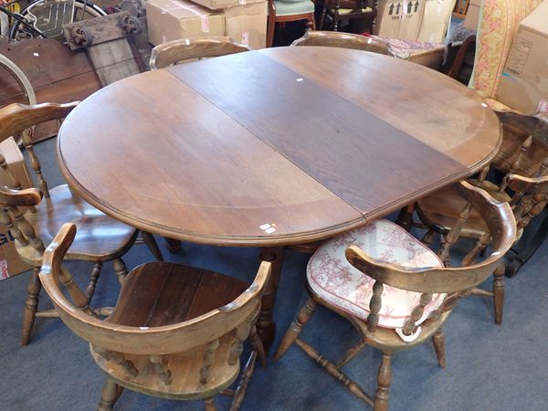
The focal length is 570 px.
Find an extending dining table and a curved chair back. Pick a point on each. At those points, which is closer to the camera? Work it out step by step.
Extending dining table: at (273, 145), depth ≈ 177.3 cm
Curved chair back: at (142, 335), depth ≈ 127.2 cm
Comparison: 127.2 < 177.3
Answer: curved chair back
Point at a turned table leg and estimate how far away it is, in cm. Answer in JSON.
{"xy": [269, 296], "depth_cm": 188.0}
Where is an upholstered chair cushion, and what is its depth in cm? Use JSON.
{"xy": [358, 284], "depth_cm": 177.0}
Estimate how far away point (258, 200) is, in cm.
156.9
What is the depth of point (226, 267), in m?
2.460
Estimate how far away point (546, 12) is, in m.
2.584
